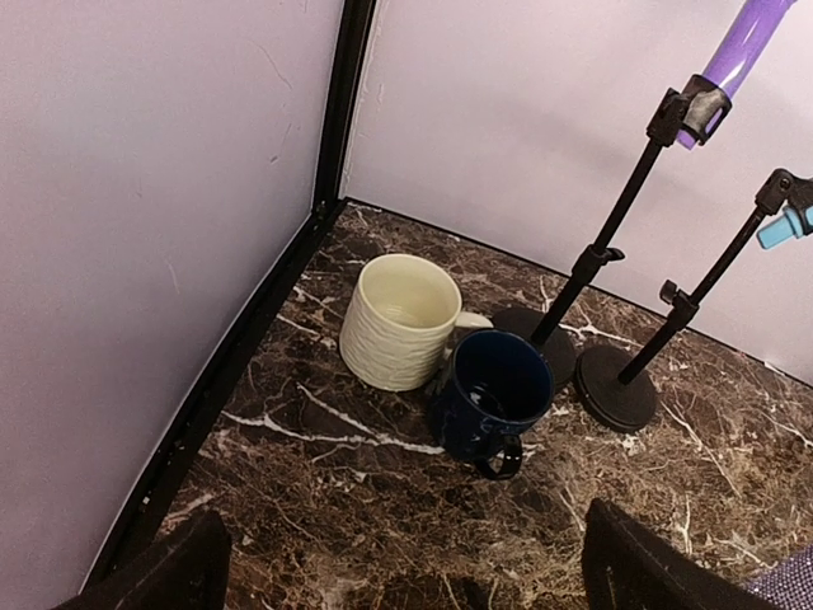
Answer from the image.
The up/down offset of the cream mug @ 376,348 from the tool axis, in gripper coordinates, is 9.0cm down.
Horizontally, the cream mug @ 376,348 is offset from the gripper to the left.
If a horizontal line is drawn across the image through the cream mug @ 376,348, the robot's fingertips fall below it.
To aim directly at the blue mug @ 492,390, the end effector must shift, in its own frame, down.
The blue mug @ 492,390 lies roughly 31.1cm from the fingertips.
